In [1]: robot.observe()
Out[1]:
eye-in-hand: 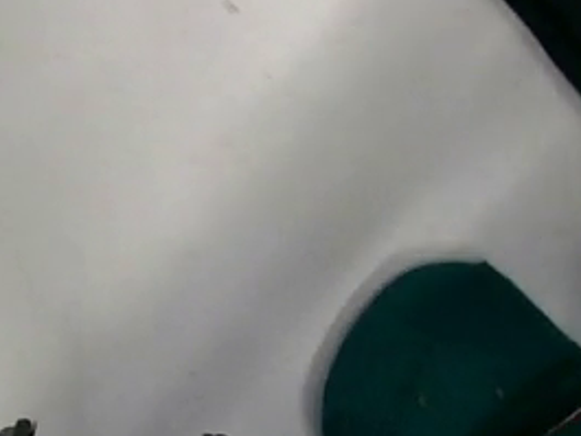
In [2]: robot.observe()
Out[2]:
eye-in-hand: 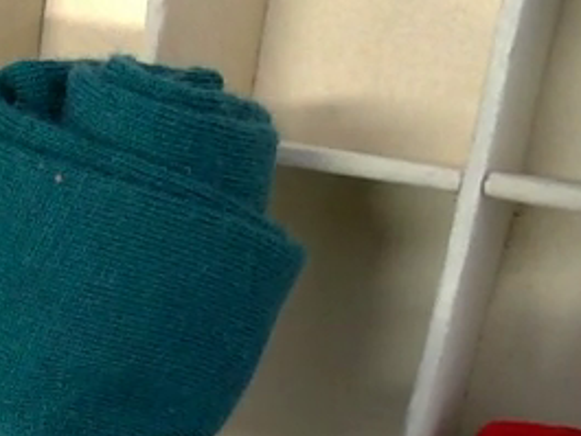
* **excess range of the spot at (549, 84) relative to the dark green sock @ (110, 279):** 0.066 meters
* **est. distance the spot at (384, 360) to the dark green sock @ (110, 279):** 0.090 meters
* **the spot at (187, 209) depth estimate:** 0.104 meters
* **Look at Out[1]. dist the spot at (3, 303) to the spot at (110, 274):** 0.032 meters
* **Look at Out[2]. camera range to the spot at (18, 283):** 0.105 meters
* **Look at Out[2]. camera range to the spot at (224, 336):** 0.113 meters
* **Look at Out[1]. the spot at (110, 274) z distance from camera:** 0.244 meters
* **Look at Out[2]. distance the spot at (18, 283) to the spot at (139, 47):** 0.105 meters
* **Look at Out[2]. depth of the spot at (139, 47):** 0.199 meters
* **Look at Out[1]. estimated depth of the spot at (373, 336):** 0.265 meters
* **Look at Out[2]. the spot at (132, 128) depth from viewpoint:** 0.106 meters
